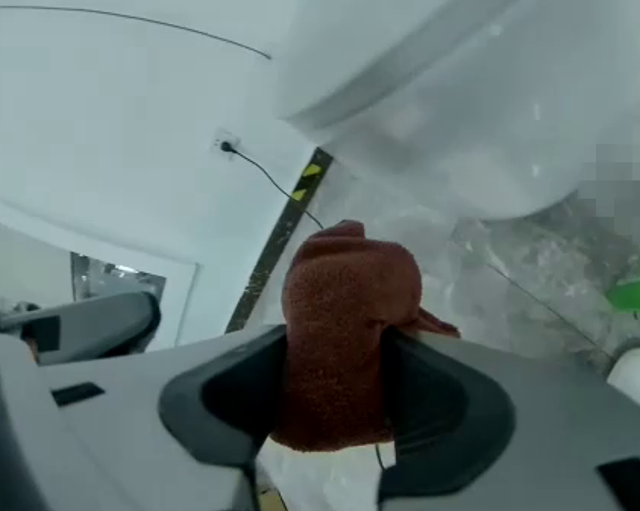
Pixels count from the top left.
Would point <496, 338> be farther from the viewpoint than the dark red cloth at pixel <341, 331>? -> Yes.
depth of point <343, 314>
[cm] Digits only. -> 9.7
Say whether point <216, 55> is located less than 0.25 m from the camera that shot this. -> No.
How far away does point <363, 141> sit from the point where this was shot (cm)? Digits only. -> 15.9
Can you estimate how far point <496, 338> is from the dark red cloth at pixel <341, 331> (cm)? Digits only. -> 40.9
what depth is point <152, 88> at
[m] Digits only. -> 0.527
